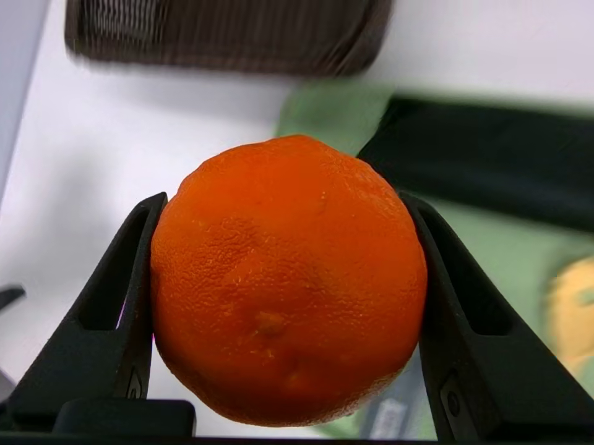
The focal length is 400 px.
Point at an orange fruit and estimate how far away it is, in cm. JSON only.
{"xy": [289, 280], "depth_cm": 7.7}
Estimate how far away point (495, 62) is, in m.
0.279
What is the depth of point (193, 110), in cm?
41.9
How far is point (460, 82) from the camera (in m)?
0.289
